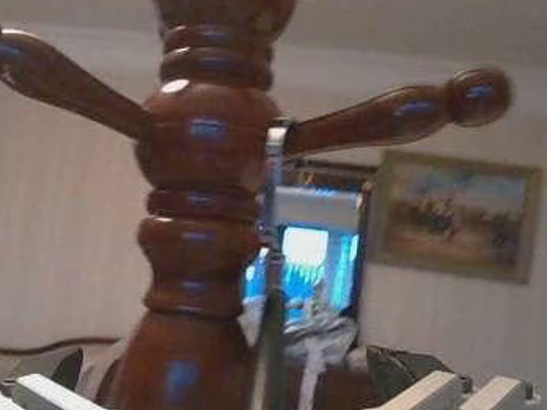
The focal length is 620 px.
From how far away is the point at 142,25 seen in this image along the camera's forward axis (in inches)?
131.35

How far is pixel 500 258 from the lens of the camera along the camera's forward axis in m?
3.41

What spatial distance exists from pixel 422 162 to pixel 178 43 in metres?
3.21

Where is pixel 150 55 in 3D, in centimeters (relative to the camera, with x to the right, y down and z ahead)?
(-69.7, -84.1, 344.6)

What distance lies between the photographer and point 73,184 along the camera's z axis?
3.43 meters

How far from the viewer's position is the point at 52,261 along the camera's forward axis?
11.111ft

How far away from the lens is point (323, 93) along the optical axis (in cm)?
348.5

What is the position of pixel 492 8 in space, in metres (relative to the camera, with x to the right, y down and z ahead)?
(0.926, -0.840, 2.798)

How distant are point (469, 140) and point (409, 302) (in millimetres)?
911

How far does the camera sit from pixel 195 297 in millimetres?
331

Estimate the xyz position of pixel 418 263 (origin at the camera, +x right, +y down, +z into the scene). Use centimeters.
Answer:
(75.7, 31.0, 339.6)

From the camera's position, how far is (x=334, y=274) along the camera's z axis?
3358 mm

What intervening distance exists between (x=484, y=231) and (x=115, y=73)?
2.20m

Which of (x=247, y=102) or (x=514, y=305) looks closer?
(x=247, y=102)

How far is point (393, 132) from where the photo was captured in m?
0.33

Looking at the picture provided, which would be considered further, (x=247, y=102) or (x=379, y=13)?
(x=379, y=13)

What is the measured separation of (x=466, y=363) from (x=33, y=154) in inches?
103.10

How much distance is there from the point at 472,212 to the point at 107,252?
1.98m

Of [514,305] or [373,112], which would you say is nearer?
[373,112]

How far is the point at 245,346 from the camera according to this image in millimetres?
336

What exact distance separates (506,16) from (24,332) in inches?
114.19
